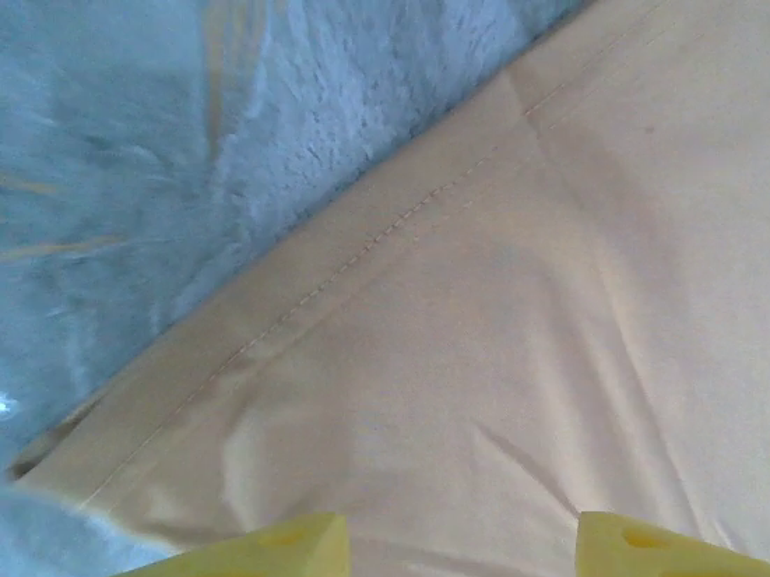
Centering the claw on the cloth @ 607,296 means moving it 4 cm to the right and 2 cm up.
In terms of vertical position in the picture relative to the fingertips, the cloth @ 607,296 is further up.
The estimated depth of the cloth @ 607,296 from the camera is 15 cm.
